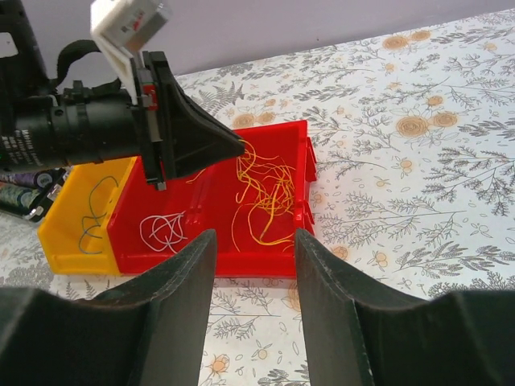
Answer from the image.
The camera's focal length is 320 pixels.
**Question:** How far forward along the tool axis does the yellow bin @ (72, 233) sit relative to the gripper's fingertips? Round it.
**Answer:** Projected onto the approach axis, the distance from the fingertips to the yellow bin comes to 7 inches.

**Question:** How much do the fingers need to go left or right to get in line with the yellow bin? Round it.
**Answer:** Seen from the wrist camera, the yellow bin is offset from the fingertips by 11 inches to the left.

